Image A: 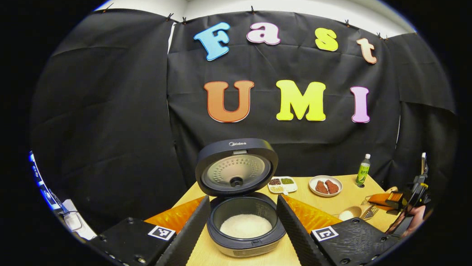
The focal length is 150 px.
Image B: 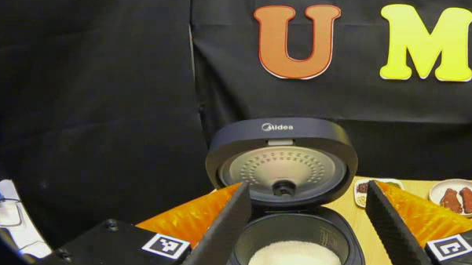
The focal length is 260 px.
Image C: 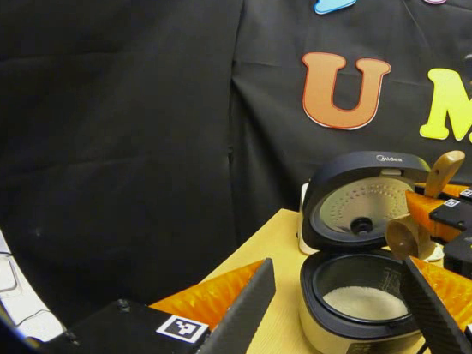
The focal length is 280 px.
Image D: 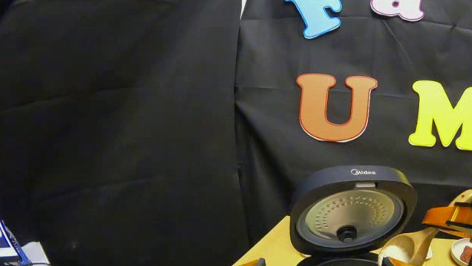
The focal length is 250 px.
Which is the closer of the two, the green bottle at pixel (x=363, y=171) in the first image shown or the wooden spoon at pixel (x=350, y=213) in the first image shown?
the wooden spoon

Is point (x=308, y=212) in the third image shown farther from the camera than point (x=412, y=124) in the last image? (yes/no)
no

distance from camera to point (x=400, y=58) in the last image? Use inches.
roughly 29.0 inches

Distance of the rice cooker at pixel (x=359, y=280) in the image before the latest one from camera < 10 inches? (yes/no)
no

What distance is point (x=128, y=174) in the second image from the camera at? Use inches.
roughly 37.2 inches

